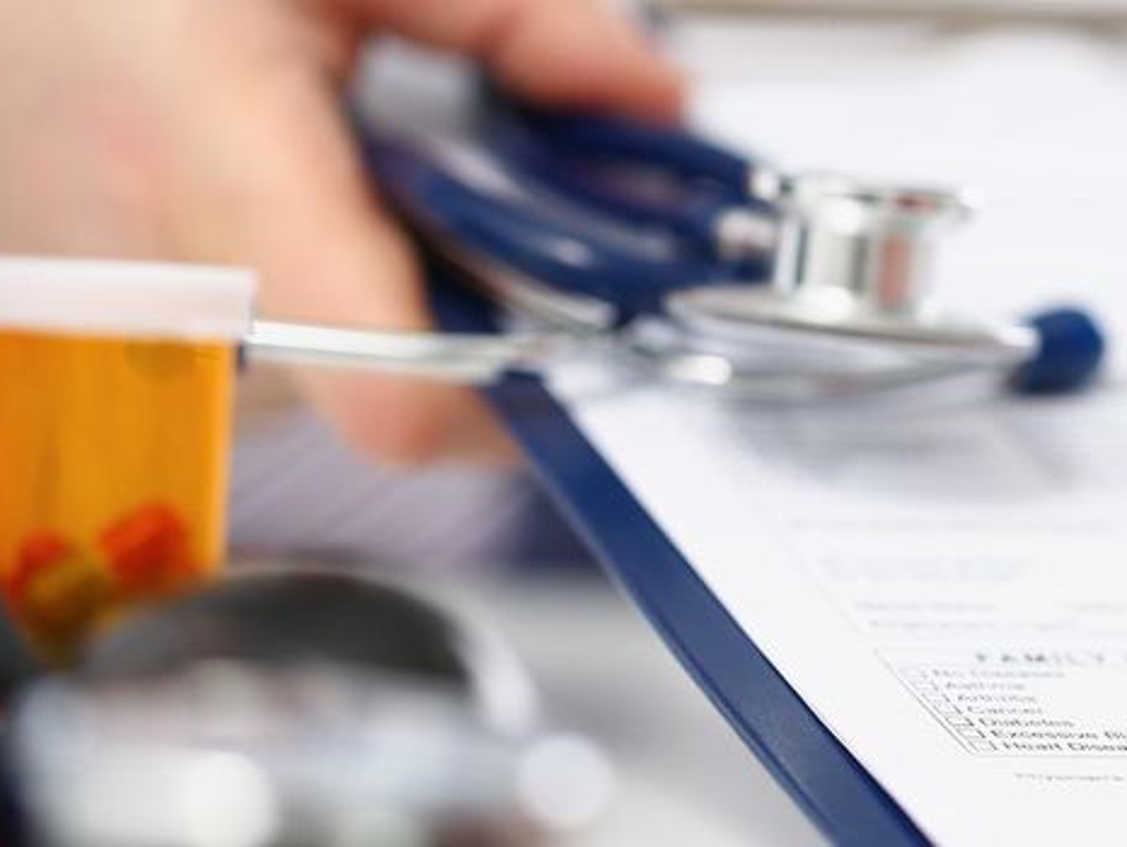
Question: i need the depth for the pill bottle at column 97, row 436
A rough figure will do. Say it as you would aloud.
Answer: nineteen inches

Question: From the pill bottle at column 97, row 436, how far is the point at column 110, row 122? A rough figure will do. Say it as you would aloud.
Answer: six inches

Question: I'd like the distance from the camera to the white bottle cap. A rough figure will do. Say it as you would aloud.
Answer: eighteen inches

